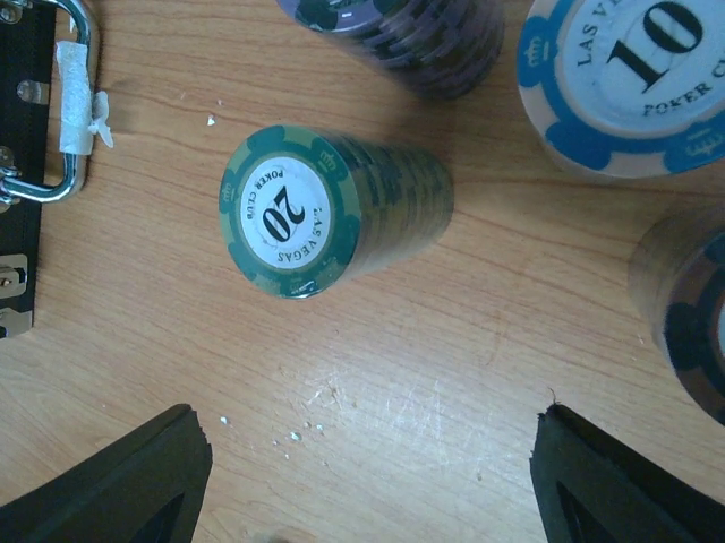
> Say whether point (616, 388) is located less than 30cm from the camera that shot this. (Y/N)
Y
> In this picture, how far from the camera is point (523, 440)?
15.3cm
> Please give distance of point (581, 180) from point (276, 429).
16.1cm
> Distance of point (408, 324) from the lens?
16.6cm
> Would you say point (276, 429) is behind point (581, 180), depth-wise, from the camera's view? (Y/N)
Y
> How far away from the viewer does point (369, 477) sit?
18.3cm
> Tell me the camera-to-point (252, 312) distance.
19.8cm
